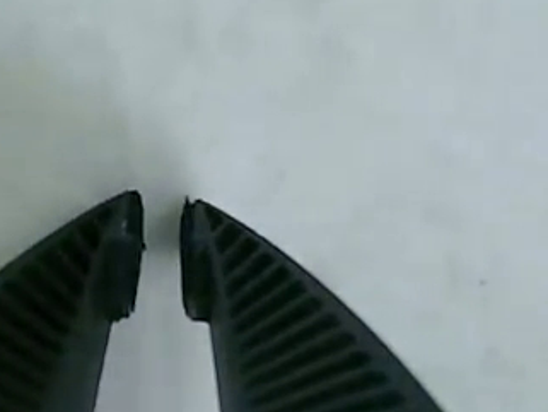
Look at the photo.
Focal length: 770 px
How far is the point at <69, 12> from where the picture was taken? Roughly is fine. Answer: ~14cm
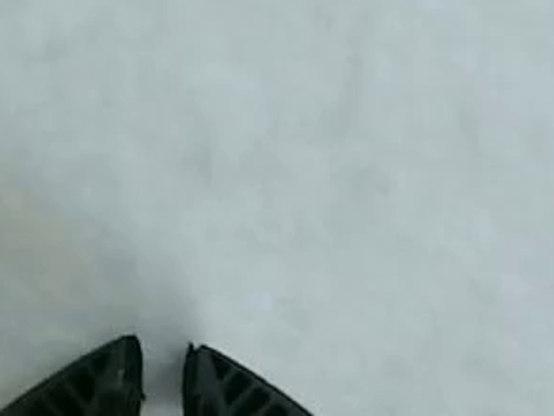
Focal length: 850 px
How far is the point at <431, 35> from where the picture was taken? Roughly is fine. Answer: ~16cm
